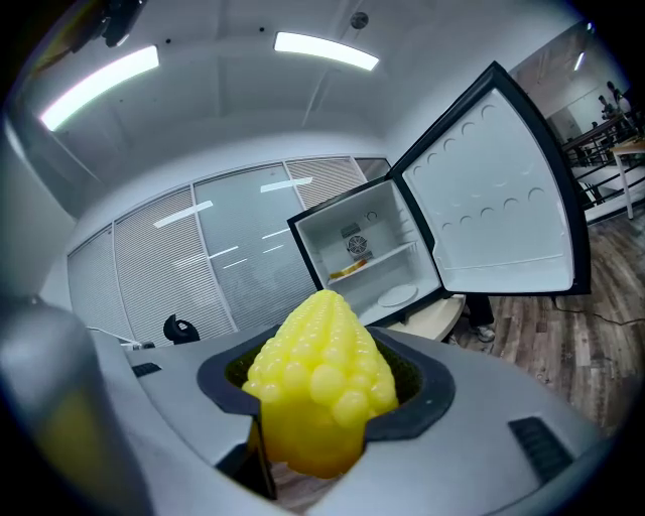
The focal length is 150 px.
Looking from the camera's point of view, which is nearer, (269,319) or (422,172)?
(422,172)

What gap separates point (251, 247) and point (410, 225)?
1356 millimetres

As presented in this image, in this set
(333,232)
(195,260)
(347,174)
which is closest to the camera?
(333,232)

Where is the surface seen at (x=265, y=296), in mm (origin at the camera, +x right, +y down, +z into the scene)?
(-548, 396, 1347)

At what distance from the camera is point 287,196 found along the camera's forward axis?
1.646 metres

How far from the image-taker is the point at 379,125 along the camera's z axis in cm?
230.2

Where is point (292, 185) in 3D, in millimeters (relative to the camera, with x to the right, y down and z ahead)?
(-370, -813, 1695)

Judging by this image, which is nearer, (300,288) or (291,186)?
(300,288)

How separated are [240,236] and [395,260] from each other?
1.369 metres

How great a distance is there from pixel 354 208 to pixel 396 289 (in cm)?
37.9

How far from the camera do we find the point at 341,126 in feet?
7.047

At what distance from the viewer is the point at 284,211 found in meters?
1.593

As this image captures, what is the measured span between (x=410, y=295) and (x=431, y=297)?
0.080 metres

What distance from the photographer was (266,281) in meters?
1.380

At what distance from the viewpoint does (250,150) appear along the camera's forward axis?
1.564 metres

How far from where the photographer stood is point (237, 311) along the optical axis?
1.230m

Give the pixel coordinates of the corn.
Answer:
[320, 368]

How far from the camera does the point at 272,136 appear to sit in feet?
5.566
